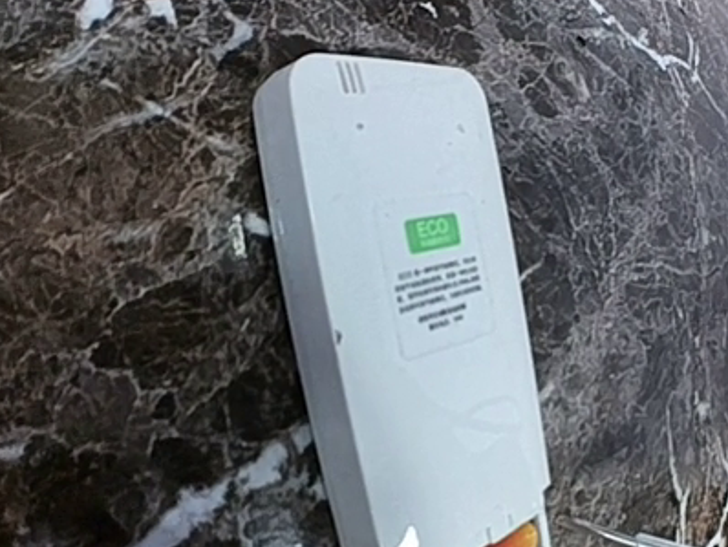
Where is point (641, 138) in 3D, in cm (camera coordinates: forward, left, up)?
(22.9, -10.8, 5.6)

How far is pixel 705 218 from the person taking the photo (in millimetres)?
265

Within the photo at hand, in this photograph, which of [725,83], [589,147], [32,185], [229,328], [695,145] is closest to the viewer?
[32,185]

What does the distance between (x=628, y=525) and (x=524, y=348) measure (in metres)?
0.10

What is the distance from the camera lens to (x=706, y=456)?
0.24m

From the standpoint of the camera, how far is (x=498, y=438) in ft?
0.43

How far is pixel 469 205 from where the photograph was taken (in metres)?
0.13

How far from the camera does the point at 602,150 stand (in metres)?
0.21

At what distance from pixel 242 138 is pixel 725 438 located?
0.865 feet

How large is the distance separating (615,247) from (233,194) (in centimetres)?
14.1

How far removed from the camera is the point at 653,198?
229 mm

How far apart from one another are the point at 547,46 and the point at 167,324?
15.3 centimetres

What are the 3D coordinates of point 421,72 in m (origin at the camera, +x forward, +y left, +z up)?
(0.128, -0.011, 0.043)

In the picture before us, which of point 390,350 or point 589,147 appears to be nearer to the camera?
point 390,350

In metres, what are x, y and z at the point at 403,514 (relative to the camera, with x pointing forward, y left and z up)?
(0.114, -0.007, -0.046)

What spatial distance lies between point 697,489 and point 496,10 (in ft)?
0.69

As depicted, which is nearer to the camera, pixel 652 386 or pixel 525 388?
pixel 525 388

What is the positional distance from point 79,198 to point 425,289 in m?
0.07

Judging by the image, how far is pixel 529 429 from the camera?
13.9 centimetres

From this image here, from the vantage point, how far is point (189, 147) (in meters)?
0.11

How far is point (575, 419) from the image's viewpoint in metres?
0.18

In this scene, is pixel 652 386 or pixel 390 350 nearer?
pixel 390 350

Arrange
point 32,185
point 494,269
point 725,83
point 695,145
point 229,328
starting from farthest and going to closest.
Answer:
point 725,83 → point 695,145 → point 494,269 → point 229,328 → point 32,185
